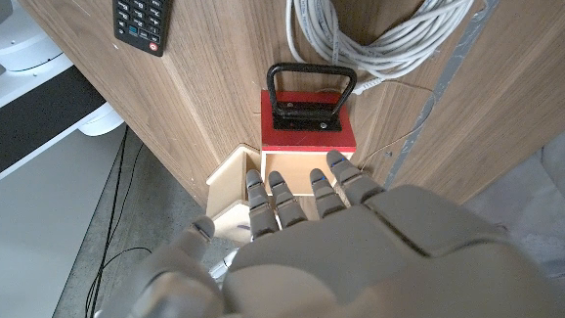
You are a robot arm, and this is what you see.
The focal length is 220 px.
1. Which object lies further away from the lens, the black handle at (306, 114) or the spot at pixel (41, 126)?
The spot at pixel (41, 126).
